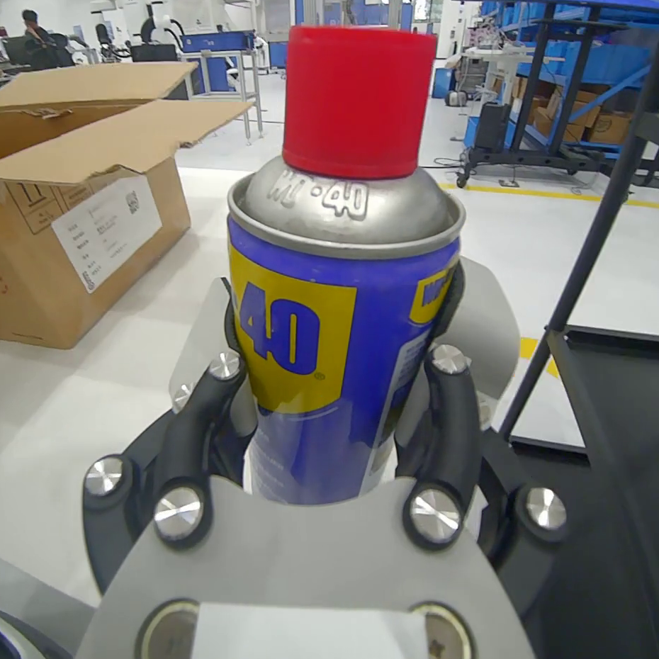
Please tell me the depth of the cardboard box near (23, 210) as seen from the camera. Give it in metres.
0.241 metres
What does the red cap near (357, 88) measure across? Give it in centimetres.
3.0 centimetres
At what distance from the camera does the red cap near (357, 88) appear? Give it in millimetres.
65 millimetres
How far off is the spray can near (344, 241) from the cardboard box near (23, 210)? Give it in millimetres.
283 millimetres
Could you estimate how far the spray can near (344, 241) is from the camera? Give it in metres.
0.073 metres
